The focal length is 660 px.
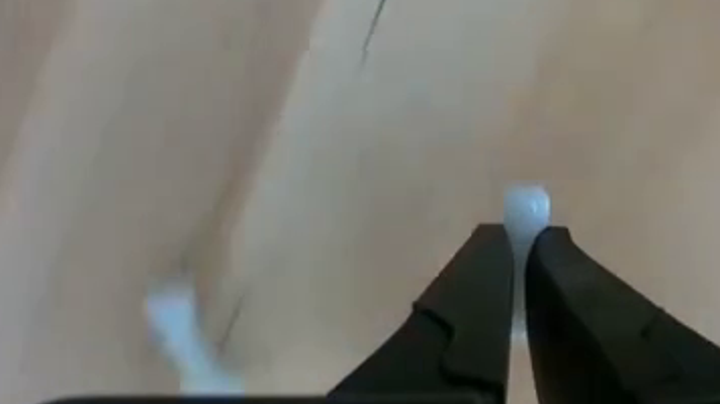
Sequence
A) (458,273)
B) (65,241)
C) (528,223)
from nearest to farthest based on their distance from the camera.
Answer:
(458,273) < (528,223) < (65,241)

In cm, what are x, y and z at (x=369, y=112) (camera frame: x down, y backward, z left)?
(-1.7, -12.8, -0.2)

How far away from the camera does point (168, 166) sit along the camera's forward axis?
131 millimetres

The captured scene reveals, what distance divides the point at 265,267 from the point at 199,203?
0.057ft

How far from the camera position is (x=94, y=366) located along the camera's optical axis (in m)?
0.133

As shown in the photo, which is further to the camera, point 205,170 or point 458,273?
point 205,170

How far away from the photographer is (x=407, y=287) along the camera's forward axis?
128 mm

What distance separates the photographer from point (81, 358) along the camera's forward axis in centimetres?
13.3

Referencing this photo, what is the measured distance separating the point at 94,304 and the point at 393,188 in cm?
5.9

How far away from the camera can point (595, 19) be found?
0.404 ft

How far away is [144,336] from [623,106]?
101 millimetres

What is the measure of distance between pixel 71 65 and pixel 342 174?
5.5 centimetres

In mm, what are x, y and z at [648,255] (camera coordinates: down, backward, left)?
(11, -124, -57)

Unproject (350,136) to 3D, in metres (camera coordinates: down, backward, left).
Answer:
(-0.013, -0.128, 0.001)

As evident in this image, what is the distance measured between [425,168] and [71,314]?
71 mm

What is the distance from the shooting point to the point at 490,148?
12.6 cm

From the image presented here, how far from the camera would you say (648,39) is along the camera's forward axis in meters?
0.122

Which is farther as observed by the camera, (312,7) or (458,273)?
(312,7)

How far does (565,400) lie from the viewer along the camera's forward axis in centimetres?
8.0

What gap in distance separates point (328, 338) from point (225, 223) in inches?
1.15

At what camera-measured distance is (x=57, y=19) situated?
0.132 metres

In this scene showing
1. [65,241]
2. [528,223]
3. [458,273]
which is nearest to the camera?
[458,273]
